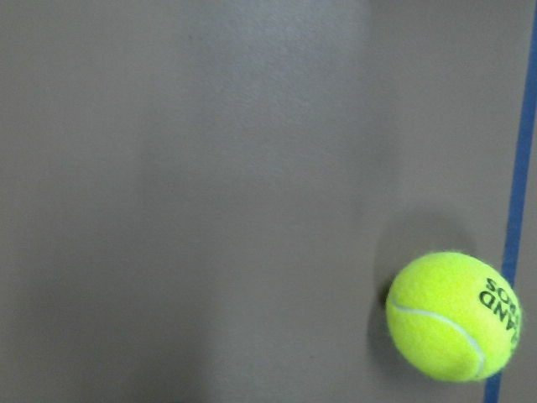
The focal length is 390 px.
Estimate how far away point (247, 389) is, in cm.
24.7
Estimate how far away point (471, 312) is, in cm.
19.3
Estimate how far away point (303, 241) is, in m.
0.251
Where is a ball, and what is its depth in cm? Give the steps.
Position in the image: (454, 312)
Opposite edges: (453, 252), (453, 381)
Apparent size = 381 − 252 = 129 px
Physical size ≈ 6.8 cm
Depth = focal length × physical size ÷ apparent size = 390 × 6.8 ÷ 129 = 20.6 cm
